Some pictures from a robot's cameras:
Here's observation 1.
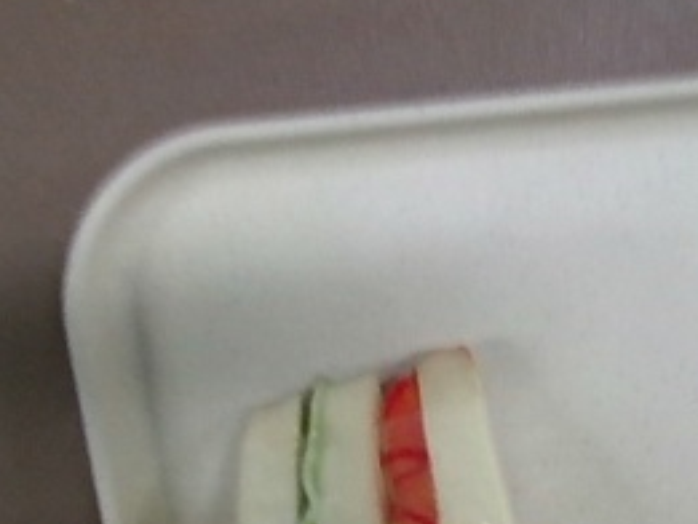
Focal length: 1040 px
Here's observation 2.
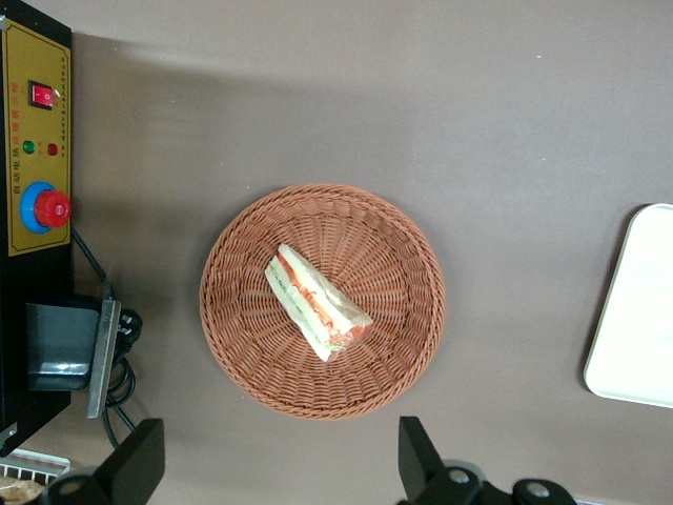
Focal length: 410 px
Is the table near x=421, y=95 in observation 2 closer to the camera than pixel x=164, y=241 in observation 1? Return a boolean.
False

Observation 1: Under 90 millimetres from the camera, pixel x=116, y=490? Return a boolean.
False

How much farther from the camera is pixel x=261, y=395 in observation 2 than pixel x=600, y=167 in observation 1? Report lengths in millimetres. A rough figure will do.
304

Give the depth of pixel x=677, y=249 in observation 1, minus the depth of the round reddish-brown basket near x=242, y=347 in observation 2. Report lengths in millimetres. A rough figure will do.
-320

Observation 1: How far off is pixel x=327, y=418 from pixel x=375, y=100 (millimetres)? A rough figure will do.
65

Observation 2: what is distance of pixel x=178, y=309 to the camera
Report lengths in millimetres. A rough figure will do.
546

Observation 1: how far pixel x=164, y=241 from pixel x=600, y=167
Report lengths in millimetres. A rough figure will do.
87

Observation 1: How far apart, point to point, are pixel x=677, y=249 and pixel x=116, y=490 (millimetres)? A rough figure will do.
123

